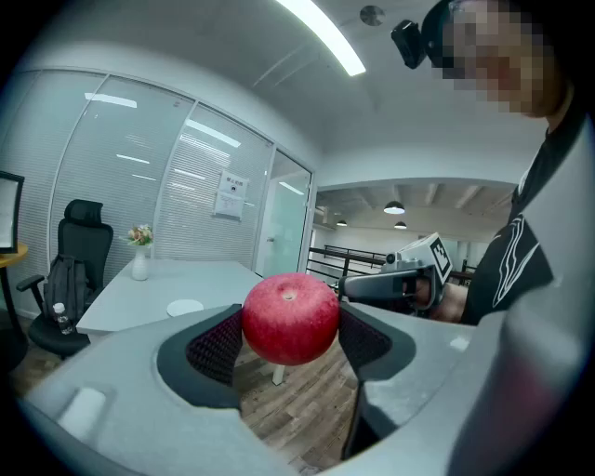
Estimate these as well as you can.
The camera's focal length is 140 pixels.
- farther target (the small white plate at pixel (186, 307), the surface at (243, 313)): small white plate at pixel (186, 307)
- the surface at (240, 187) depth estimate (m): 1.51
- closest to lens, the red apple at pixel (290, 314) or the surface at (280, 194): red apple at pixel (290, 314)
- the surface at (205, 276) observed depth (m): 0.89
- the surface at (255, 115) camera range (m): 1.51
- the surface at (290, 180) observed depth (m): 2.22
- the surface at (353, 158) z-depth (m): 2.07
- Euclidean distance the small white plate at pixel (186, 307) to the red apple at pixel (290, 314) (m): 0.67
